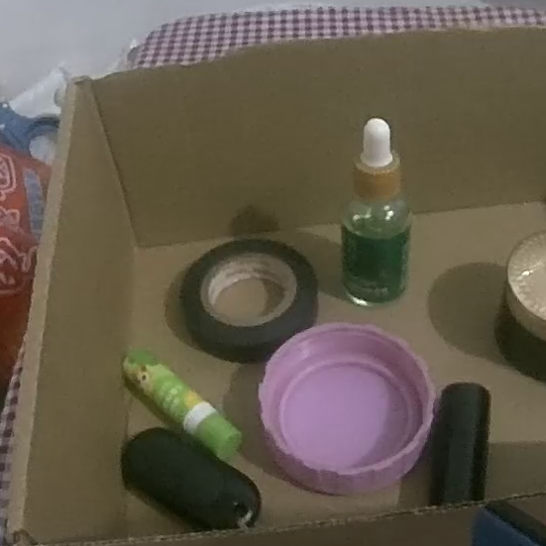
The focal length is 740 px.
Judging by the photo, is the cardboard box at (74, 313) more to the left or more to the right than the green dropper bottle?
Left
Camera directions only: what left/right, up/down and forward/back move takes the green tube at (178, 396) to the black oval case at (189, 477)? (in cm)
Right 0.6 centimetres, down 2.8 centimetres and back 2.4 centimetres
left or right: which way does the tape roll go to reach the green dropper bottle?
Right
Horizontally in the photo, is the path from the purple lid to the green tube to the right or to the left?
Left
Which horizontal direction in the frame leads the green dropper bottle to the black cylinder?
Right
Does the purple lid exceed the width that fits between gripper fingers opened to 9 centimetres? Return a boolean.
False
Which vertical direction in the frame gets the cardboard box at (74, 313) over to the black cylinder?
Down
